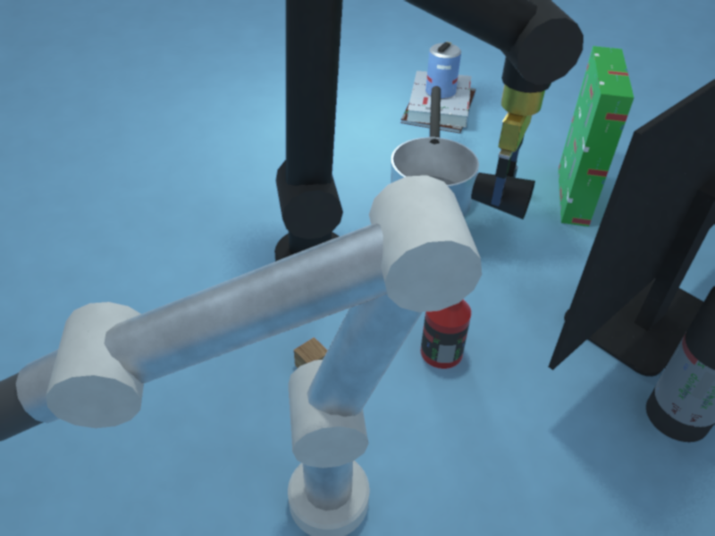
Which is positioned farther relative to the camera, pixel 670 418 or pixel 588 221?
pixel 588 221

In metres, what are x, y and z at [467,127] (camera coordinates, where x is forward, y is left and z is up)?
(1.499, -0.263, 0.335)

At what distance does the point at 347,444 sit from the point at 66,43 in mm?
1631

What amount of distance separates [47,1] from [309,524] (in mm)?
1952

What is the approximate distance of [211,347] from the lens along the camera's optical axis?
538 millimetres

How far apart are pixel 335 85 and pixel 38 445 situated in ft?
2.12

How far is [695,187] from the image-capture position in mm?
843

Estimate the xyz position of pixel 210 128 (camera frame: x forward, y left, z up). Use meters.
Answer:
(1.474, 0.344, 0.328)

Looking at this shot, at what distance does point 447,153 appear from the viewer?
1297 millimetres

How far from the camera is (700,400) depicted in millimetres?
825

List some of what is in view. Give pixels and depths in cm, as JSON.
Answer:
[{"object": "box", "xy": [593, 134], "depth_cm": 110.0}, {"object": "cup", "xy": [510, 194], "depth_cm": 108.1}]

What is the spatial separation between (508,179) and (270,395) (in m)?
0.55

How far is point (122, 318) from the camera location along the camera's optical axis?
0.58 meters

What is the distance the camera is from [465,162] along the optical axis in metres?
1.28

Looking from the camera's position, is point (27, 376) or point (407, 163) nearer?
point (27, 376)

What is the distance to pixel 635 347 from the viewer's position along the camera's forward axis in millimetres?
998

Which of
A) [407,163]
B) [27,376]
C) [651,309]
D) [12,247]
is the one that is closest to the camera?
[27,376]

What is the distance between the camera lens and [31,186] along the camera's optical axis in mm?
1296
